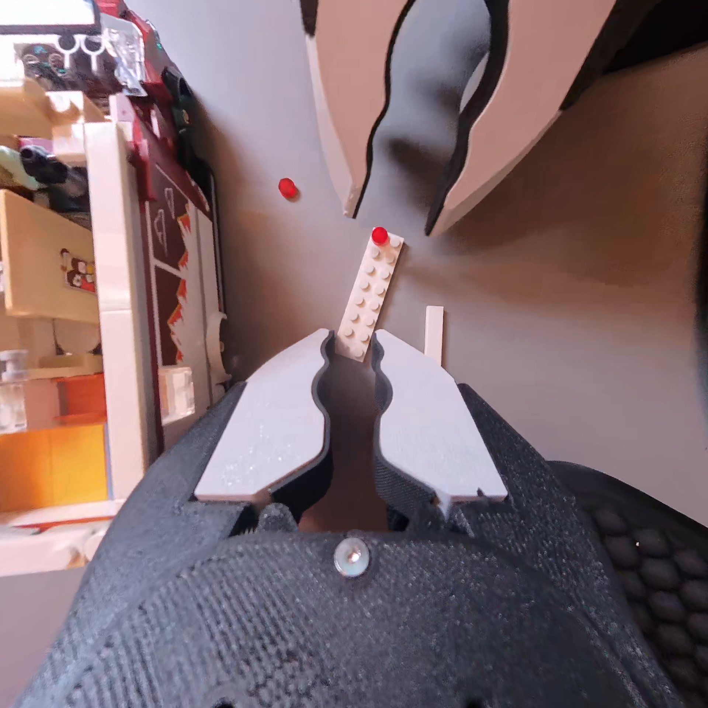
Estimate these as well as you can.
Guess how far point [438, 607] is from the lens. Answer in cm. 4.4 centimeters
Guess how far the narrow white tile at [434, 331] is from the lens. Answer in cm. 14.9 centimeters
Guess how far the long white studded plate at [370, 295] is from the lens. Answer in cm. 14.6 centimeters
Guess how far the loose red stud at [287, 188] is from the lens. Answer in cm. 14.2 centimeters
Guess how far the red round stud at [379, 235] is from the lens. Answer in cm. 14.2 centimeters
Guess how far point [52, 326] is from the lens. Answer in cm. 11.3 centimeters
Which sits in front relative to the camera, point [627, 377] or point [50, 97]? point [50, 97]
